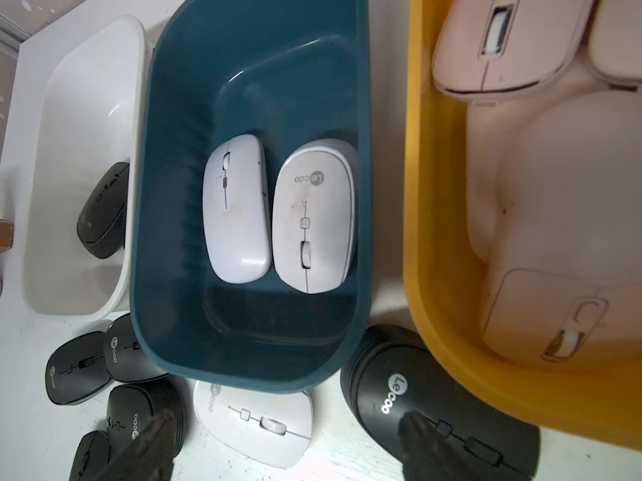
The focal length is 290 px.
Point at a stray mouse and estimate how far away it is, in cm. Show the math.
Position in the image: (236, 226)
Edge pixels: (230, 140), (240, 283)
Apparent span = √((240 - 230)² + (283 - 140)²) = 143 px
Physical span ≈ 10.6 cm
Distance = focal length · physical span / apparent span = 290 · 10.6 / 143 = 21.5 cm
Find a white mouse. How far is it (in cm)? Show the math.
Position in the image: (260, 423)
Edge pixels: (199, 420), (312, 432)
Apparent span = √((312 - 199)² + (432 - 420)²) = 114 px
Physical span ≈ 8.1 cm
Distance = focal length · physical span / apparent span = 290 · 8.1 / 114 = 20.6 cm
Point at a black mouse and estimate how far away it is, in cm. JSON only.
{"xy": [76, 368], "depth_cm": 29.0}
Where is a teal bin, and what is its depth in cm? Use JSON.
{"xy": [260, 68], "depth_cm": 25.1}
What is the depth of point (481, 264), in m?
0.156
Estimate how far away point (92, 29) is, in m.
0.411
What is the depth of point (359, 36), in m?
0.145
